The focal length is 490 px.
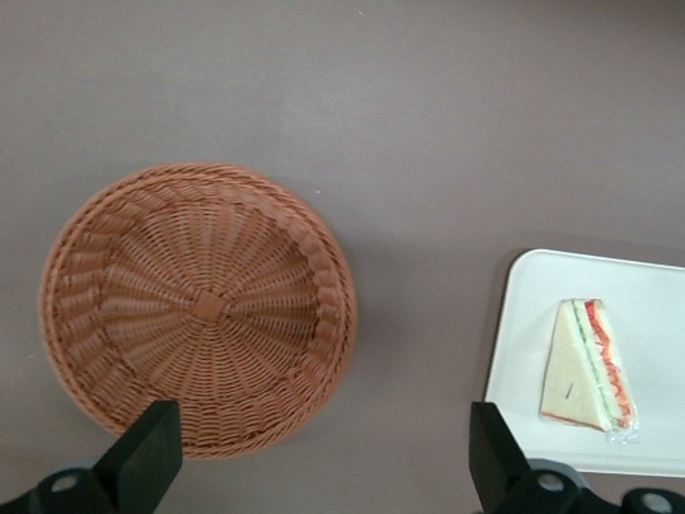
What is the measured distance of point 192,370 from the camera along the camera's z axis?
1.730 feet

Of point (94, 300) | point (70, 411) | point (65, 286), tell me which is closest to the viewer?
point (65, 286)

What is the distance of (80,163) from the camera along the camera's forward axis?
0.497 metres

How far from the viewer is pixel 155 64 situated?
0.485 metres

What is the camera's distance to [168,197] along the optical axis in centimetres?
48.1

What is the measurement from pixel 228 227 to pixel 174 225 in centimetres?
5.2

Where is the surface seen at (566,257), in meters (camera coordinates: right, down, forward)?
(0.254, 0.001, 0.546)

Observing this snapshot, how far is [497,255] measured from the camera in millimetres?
543

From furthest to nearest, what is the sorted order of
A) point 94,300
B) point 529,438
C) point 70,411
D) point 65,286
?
point 529,438, point 70,411, point 94,300, point 65,286

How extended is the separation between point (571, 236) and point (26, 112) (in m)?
0.579

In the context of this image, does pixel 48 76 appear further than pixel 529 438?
No

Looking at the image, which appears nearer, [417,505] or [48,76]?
[48,76]

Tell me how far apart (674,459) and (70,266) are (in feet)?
2.403

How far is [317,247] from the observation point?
48.0 centimetres

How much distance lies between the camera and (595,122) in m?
0.525

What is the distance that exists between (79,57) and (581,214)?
545 millimetres

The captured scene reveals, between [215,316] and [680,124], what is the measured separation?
55.3cm

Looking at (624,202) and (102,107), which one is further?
(624,202)

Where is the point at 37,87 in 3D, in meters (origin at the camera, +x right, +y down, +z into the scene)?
(-0.292, -0.163, 0.482)

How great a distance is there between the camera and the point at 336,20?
489 millimetres

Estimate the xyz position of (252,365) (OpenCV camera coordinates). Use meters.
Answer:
(-0.095, 0.115, 0.530)

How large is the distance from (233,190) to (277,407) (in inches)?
8.99

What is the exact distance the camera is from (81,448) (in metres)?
0.549
